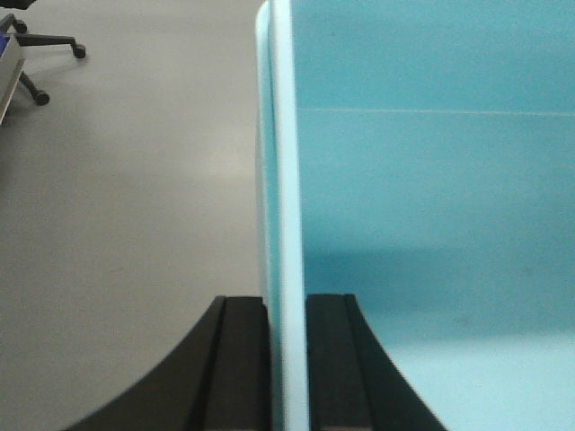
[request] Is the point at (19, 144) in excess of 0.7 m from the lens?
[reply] yep
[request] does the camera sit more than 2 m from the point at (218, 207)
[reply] nope
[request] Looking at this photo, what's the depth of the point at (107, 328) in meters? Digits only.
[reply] 1.25
